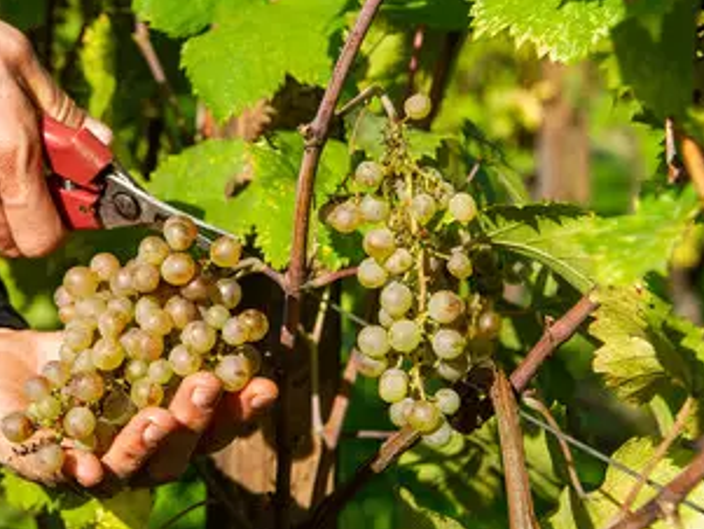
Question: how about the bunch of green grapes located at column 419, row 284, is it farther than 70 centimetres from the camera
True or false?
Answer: true

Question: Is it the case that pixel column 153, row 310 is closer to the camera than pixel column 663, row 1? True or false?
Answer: false

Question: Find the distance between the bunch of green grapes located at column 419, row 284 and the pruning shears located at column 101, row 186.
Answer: It comes to 19.8 centimetres.

